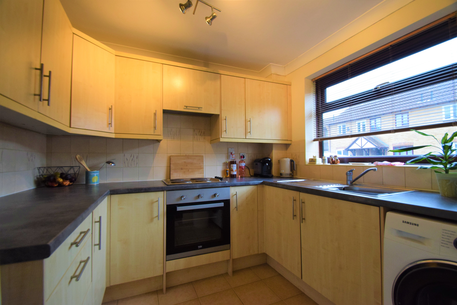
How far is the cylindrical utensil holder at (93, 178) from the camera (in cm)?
188.7
